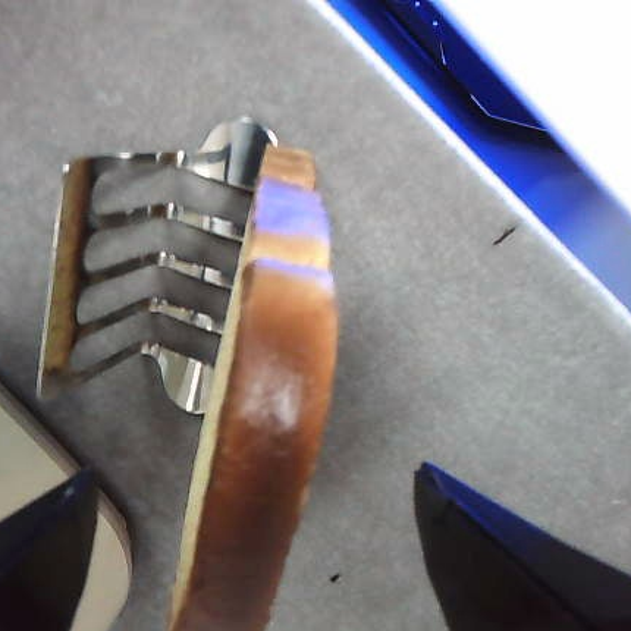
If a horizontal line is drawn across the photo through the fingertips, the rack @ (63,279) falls above it.
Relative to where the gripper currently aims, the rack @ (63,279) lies 62 mm left and 19 mm up.
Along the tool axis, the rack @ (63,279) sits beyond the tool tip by 95 mm.
